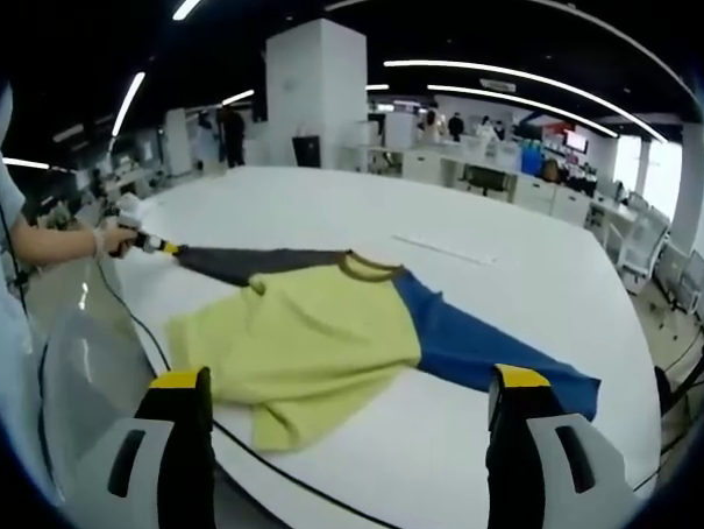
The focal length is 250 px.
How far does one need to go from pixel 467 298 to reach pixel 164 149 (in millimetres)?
6753

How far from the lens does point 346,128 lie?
2.892m

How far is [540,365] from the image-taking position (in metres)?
0.260

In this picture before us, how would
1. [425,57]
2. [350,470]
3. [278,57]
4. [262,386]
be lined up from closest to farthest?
[350,470], [262,386], [278,57], [425,57]

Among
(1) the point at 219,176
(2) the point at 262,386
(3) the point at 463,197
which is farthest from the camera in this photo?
(1) the point at 219,176

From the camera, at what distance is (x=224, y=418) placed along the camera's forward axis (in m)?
0.224

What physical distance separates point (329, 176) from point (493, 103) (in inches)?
267.70

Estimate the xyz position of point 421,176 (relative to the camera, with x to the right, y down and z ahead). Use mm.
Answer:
(710, -891, 2328)

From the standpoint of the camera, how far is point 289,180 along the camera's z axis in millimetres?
1185

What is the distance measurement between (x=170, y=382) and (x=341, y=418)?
0.214m

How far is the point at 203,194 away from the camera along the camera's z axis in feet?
3.634

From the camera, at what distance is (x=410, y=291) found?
1.386 ft

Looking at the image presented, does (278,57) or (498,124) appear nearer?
(278,57)

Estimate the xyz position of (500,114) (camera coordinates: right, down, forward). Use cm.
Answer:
(413.0, -411.4, 496.7)

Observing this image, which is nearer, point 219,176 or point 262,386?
point 262,386

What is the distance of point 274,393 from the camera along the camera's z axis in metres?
0.246

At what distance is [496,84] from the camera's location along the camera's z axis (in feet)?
12.896

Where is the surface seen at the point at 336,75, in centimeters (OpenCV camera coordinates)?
(-18.4, -236.6, 242.2)

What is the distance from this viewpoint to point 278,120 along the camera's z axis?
287.1cm

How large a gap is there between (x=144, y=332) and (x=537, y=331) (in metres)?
0.693

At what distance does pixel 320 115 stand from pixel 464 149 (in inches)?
66.61

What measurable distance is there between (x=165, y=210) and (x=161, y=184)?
505.0cm

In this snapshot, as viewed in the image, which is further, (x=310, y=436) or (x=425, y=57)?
(x=425, y=57)
